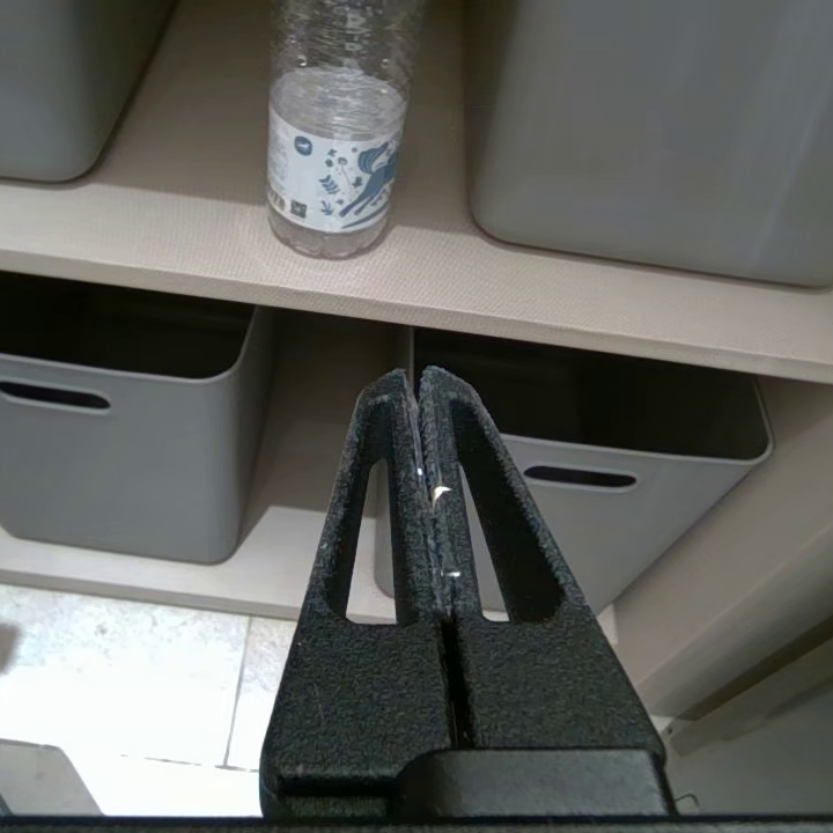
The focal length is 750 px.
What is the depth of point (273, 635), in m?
0.718
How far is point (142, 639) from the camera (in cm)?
69.9
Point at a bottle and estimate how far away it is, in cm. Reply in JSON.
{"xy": [343, 38], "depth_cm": 31.3}
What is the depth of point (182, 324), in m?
0.759
